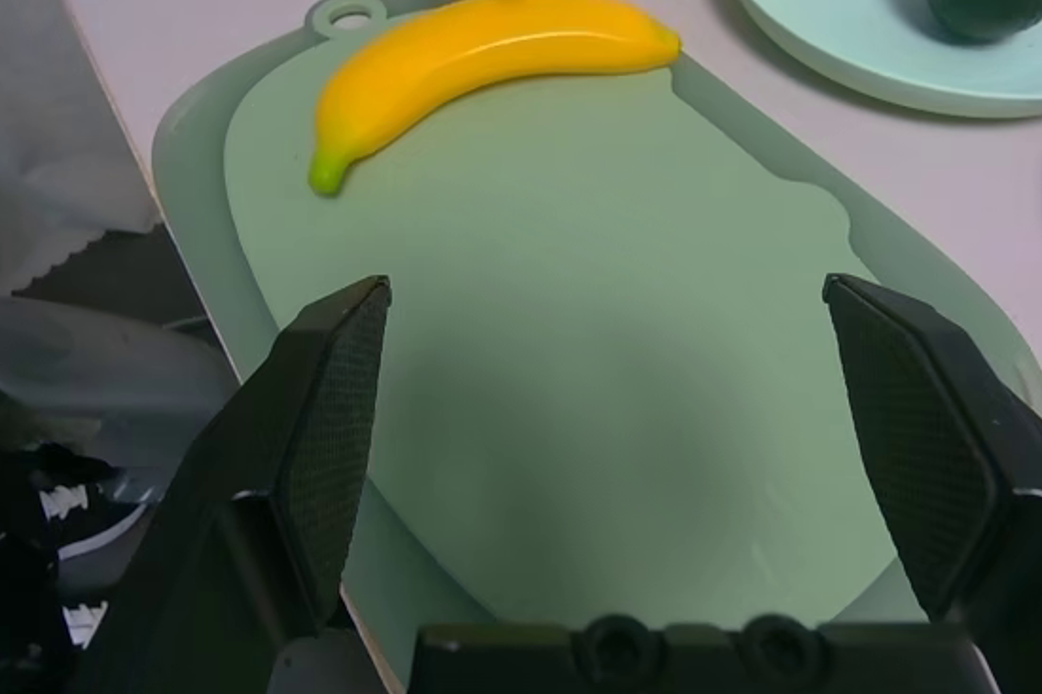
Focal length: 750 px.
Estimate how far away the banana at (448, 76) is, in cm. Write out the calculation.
Physical size ~ 14.3 cm
Edges: (315, 128), (631, 5)
Apparent size = sqrt((631 - 315)**2 + (128 - 5)**2) = 339 px
Distance = focal length * physical size / apparent size = 750 * 14.3 / 339 = 31.6 cm
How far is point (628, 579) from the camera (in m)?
0.198
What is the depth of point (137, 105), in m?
0.325
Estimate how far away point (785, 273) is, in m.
0.257
